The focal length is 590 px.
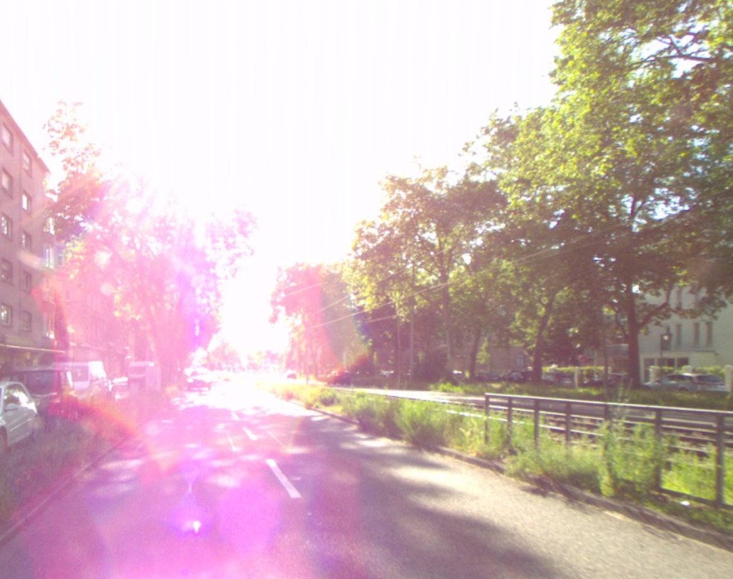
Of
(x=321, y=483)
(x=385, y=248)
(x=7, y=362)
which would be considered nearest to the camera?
(x=321, y=483)

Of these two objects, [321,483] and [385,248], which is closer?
[321,483]

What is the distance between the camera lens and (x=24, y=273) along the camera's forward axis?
3613cm

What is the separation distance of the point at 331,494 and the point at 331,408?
1337 cm

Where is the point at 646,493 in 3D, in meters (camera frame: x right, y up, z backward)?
(2.60, -2.03, -6.53)

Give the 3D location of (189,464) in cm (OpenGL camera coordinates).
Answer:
(-311, -309, -987)

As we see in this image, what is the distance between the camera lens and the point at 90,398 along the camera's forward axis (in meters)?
18.4

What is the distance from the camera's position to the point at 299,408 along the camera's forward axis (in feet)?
79.8

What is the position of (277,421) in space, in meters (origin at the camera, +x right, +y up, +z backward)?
(-3.03, -4.42, -19.66)

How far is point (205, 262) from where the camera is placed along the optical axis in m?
36.1

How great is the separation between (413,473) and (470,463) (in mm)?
876

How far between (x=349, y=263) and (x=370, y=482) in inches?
1610

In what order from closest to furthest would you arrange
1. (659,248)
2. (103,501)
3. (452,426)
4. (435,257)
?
(103,501)
(452,426)
(659,248)
(435,257)

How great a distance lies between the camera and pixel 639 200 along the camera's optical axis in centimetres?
4241

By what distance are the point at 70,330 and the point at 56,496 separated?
50.5 meters

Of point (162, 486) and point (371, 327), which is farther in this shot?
point (371, 327)

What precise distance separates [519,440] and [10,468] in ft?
23.2

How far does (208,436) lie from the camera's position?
50.3ft

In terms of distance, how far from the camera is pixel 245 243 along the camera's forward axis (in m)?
39.4

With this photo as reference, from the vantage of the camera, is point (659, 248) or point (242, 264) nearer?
point (242, 264)

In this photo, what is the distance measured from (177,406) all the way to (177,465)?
1662 centimetres

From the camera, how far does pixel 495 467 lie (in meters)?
9.43

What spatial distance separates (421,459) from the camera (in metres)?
11.2
